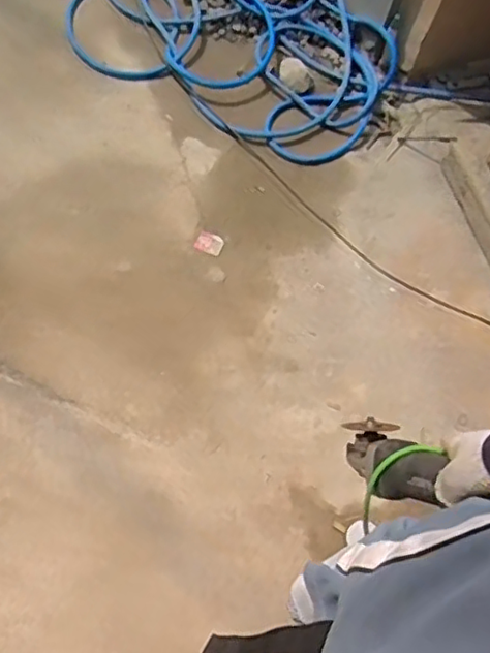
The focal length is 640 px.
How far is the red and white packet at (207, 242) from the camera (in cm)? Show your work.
Edges: (196, 238), (222, 249)
Physical size ~ 7.6 cm
Size in the image = sqrt((222 - 196)**2 + (249 - 238)**2) = 28 px
Depth = focal length * physical size / size in the image = 640 * 7.6 / 28 = 173.7 cm
